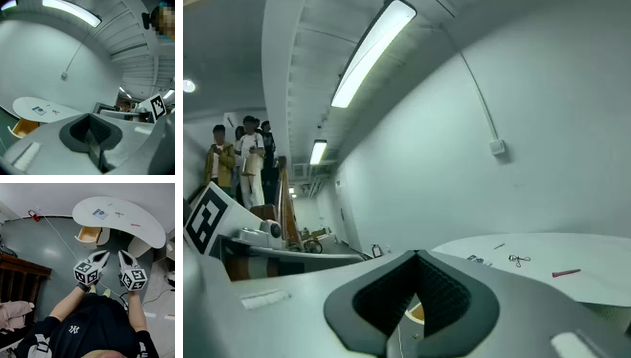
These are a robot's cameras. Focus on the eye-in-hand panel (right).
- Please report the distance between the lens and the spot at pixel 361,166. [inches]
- The depth is 91.9 inches.
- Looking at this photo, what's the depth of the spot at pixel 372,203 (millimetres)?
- Estimated at 2215 millimetres.
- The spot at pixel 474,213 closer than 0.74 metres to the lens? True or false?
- False.
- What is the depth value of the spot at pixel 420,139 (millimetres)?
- The camera is 1331 millimetres from the spot at pixel 420,139.
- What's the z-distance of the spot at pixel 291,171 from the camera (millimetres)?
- It's about 3246 millimetres away.
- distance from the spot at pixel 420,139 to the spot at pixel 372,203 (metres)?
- I'd say 1.330 metres.
